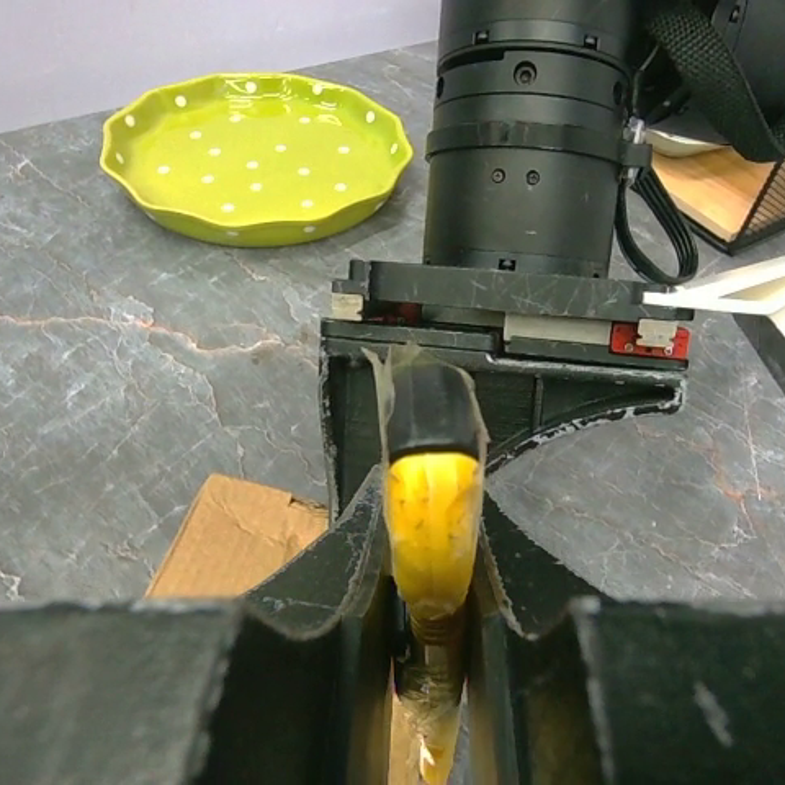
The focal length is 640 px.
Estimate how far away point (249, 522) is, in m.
0.211
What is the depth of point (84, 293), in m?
0.341
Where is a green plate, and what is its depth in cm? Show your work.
Pixel: (234, 159)
Edges: (100, 160), (409, 160)
Size in the image = 409 - 100 = 309 px
Actual size: about 18.9 cm
Distance from the camera = focal length * actual size / size in the image = 640 * 18.9 / 309 = 39.1 cm
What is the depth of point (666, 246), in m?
0.426
